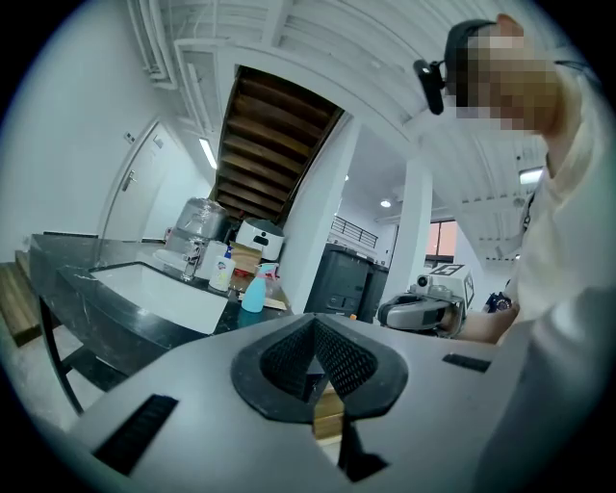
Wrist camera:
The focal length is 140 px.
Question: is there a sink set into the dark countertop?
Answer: yes, there's a white sink in the dark countertop.

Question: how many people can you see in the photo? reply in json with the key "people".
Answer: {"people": 1}

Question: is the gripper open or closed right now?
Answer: at least partly open

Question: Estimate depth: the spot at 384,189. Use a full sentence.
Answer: The camera's distance to the spot at 384,189 comes out to 5.71 m.

